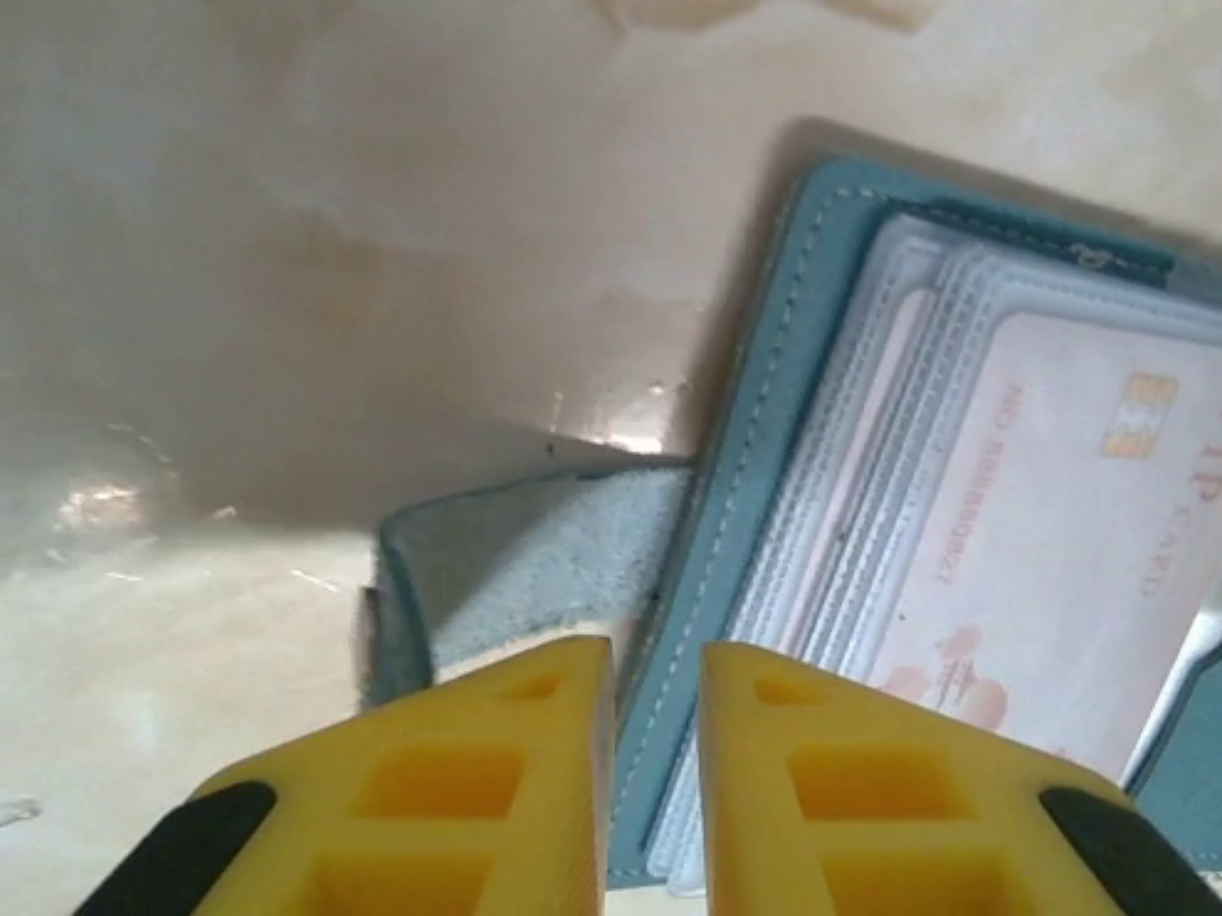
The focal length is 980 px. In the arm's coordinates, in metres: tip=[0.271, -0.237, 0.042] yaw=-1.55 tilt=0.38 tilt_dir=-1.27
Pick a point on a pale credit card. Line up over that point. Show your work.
Pale credit card: pixel (1087, 522)
Spot straight below the gripper: (577, 541)
Error right in the image ≈ 0.067 m
Error up in the image ≈ -0.004 m
Image right, in the arm's axes = (cos(yaw), sin(yaw)) = (cos(-1.55), sin(-1.55)) = (0.021, -1.000)
Image up, in the arm's axes = (-sin(yaw), cos(yaw)) = (1.000, 0.021)
Move = error right * image right + error up * image up = 0.067 * (0.021, -1.000) + (-0.004) * (1.000, 0.021) = (-0.003, -0.067) m
New position = tip + move = (0.271, -0.237) + (-0.003, -0.067) = (0.268, -0.304) m
Distance to move = sqrt((-0.003)^2 + (-0.067)^2) = 0.067 m
Lined up to begin with (within 0.02 m)? 0.067 >= 0.02, so no
